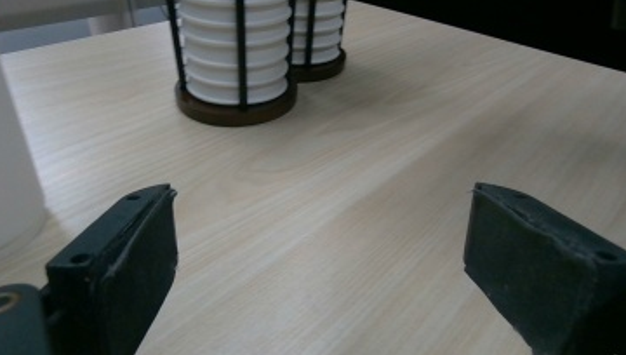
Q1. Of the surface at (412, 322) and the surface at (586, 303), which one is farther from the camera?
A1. the surface at (412, 322)

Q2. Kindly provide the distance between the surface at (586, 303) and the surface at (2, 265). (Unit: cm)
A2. 23.2 centimetres

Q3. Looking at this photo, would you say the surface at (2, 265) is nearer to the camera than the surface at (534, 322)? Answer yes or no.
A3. no

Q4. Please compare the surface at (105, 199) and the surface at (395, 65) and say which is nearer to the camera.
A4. the surface at (105, 199)

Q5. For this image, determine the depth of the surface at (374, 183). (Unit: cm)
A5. 25.3 centimetres

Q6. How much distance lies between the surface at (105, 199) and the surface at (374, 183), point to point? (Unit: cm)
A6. 17.0 centimetres

